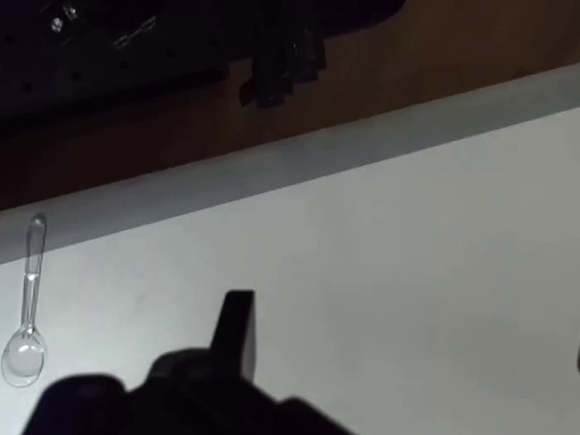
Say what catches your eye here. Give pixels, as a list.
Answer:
- clear plastic spoon (24, 353)

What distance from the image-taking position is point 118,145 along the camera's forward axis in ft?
3.61

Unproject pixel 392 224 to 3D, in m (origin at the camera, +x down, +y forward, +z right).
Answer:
(0.005, 0.480, 0.081)

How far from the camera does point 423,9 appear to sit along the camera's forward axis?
128.4 cm

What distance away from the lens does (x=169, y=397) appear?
110 millimetres

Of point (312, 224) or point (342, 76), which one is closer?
point (312, 224)

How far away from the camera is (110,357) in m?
0.44

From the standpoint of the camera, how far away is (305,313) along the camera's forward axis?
0.47 metres

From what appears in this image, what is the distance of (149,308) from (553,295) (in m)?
0.34

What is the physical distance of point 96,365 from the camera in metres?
0.44

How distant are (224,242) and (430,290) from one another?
17.4cm

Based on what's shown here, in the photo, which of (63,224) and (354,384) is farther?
(354,384)

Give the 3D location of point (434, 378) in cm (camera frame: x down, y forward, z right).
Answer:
(13.5, 50.4, 12.2)

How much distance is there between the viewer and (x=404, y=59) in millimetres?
1278

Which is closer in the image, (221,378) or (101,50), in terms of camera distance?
(221,378)

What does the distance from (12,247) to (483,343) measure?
1.235ft

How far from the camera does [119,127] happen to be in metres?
1.10

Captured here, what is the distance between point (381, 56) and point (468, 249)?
33.31 inches
